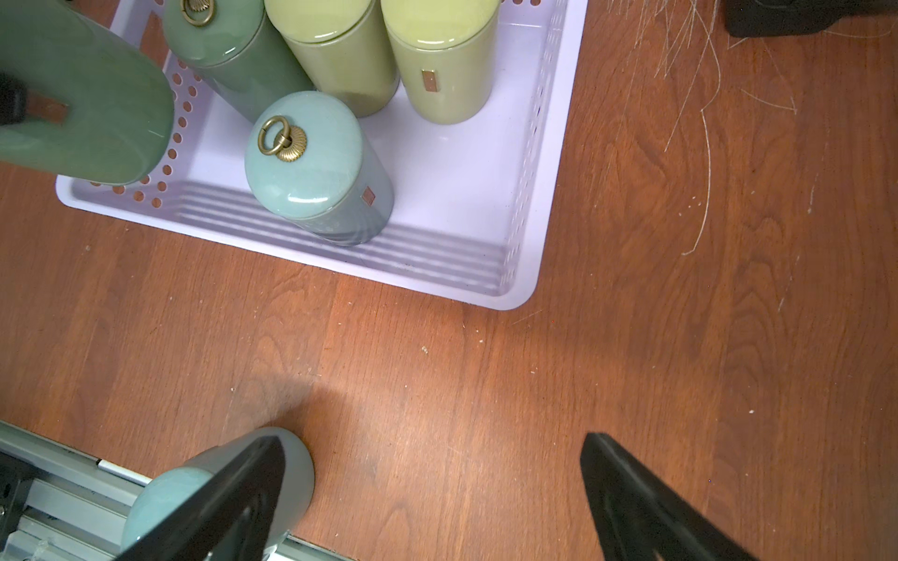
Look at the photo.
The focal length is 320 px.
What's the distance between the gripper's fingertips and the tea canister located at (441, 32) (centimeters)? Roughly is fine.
22
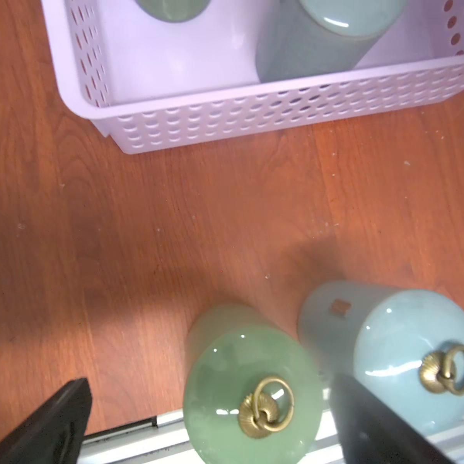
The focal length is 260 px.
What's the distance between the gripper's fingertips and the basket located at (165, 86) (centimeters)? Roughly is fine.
23
